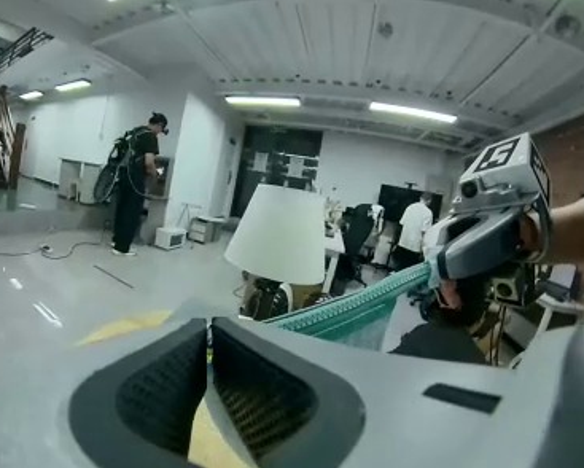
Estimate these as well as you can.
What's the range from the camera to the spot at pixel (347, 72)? Maybe 305.5 centimeters.
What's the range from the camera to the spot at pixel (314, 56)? Maybe 273.2 centimeters.
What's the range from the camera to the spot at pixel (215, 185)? Maybe 443.6 centimeters.
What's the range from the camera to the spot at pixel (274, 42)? Maybe 244.8 centimeters.
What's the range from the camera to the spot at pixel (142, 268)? Maybe 231.7 centimeters.
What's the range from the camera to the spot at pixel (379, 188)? Maybe 495.3 centimeters.
